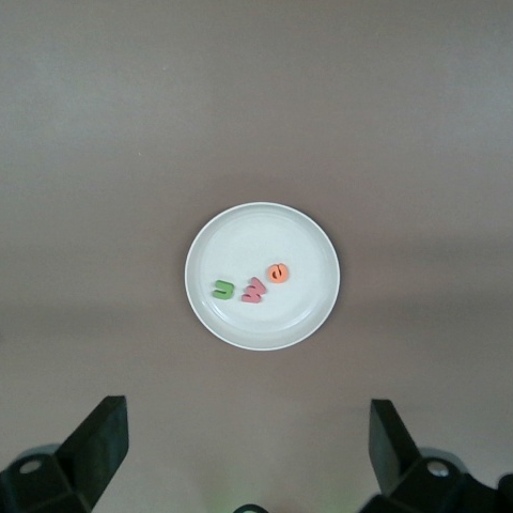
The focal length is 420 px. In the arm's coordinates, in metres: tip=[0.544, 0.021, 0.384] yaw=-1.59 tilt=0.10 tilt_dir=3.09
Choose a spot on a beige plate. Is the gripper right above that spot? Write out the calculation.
Beige plate: at (255, 230)
Going straight down, the gripper lands at: (268, 241)
Gap right in the picture ≈ -0.017 m
Gap up in the picture ≈ 0.015 m
Picture right, in the arm's axes = (cos(yaw), sin(yaw)) = (cos(-1.59), sin(-1.59)) = (-0.019, -1.000)
Picture up, in the arm's axes = (-sin(yaw), cos(yaw)) = (1.000, -0.019)
Move = gap right * picture right + gap up * picture up = -0.017 * (-0.019, -1.000) + 0.015 * (1.000, -0.019) = (0.015, 0.017) m
Target = tip + move = (0.544, 0.021) + (0.015, 0.017) = (0.559, 0.038) m
Length of the move = sqrt(0.015^2 + 0.017^2) = 0.023 m
Lined up (within 0.02 m)? 0.023 >= 0.02, so no
